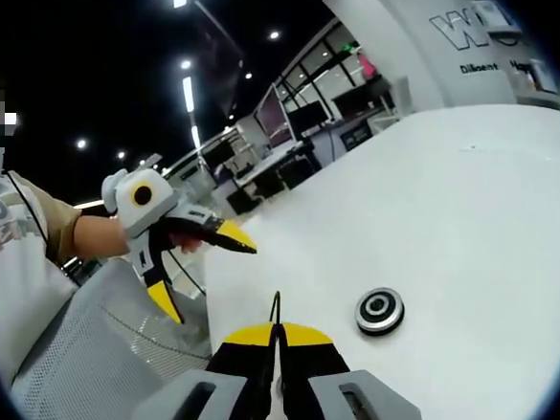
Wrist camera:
The estimated depth of the spot at x=251, y=331 from the camera is 82 mm.
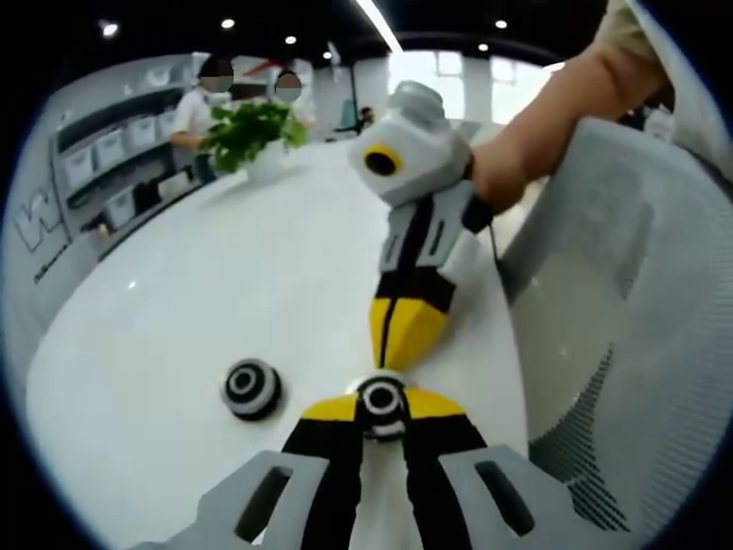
The estimated depth of the spot at x=286, y=311 from the camera is 208 mm.
